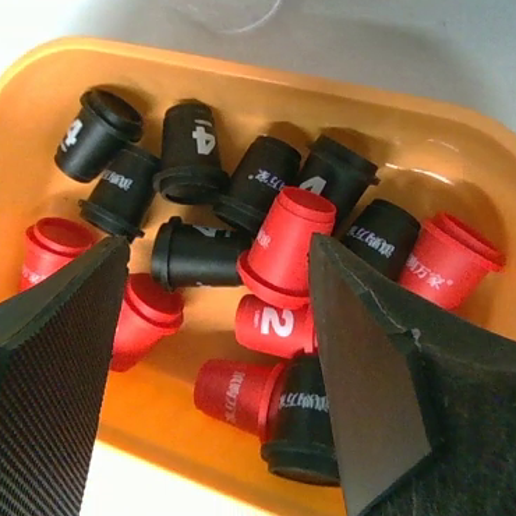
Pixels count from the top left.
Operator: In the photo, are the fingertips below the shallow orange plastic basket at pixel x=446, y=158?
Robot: Yes
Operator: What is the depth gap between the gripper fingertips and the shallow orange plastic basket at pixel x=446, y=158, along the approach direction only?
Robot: 8.5 centimeters
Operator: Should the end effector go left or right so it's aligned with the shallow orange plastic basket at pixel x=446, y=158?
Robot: Right
